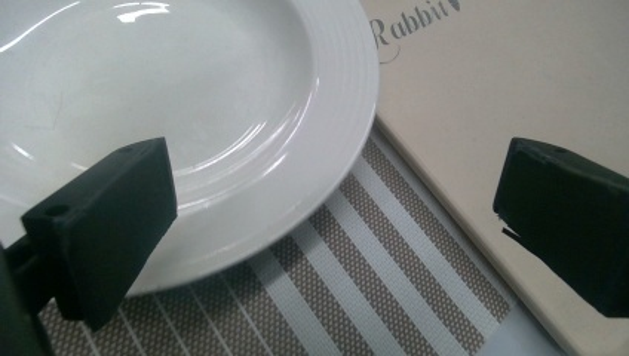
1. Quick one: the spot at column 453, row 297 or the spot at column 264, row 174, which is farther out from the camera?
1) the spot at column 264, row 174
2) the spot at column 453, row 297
2
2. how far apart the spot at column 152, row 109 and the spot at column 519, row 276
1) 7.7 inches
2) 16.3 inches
1
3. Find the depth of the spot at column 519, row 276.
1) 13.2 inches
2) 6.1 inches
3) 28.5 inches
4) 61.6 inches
2
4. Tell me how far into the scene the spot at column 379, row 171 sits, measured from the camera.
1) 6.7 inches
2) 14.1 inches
1
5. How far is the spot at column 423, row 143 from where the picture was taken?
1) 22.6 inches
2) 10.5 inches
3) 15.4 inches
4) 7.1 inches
4
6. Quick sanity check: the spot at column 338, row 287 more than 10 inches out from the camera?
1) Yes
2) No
2
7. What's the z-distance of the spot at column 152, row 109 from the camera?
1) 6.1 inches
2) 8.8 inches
1
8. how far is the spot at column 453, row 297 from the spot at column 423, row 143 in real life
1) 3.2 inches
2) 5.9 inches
1
